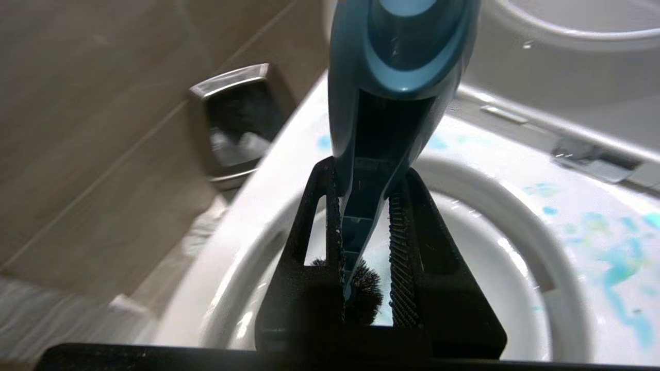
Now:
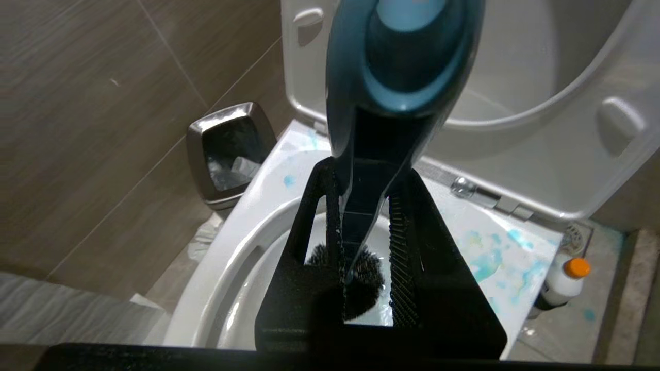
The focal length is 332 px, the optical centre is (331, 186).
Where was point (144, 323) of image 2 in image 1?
[128, 329]
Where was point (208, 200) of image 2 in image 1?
[211, 177]
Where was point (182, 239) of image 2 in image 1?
[177, 231]
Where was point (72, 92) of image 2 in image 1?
[37, 22]
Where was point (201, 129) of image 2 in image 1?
[205, 93]
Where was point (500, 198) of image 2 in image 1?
[638, 165]
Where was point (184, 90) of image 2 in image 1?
[186, 44]
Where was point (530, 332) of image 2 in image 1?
hidden
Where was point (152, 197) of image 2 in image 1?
[142, 175]
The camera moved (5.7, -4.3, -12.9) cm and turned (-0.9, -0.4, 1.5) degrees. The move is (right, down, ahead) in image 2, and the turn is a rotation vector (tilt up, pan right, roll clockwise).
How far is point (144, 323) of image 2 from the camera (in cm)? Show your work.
In image 1: (128, 329)
Lens distortion: small
Corrected for the turn = (128, 329) rotated by (0.9, 0.4, -1.5) degrees = (136, 327)
Disparity in x = 136 − 144 = -8 px, too small to triangulate
Depth ≈ 76.1 cm
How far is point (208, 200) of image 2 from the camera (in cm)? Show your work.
In image 1: (211, 177)
Lens distortion: small
Corrected for the turn = (211, 177) rotated by (0.9, 0.4, -1.5) degrees = (213, 175)
Disparity in y = 175 − 200 = -25 px
Pixels from centre = 175 − 186 = -11 px
Depth = (focal length × move down − pixels from centre × move ahead) / disparity = (332 × (-4.3) − (-11) × (-12.9)) / (-25) = (-1427.6 − 141.9) / (-25) = -1569.5 / (-25) = 62.8 cm
